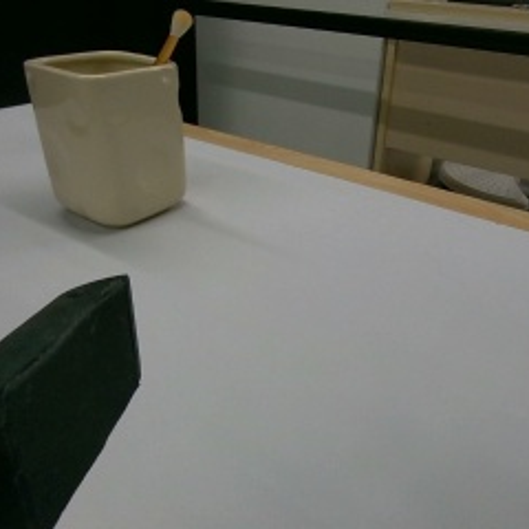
I'd like to know the width of the cup at (104, 95). (in centimetres) No need to be exact. Answer: 10 cm
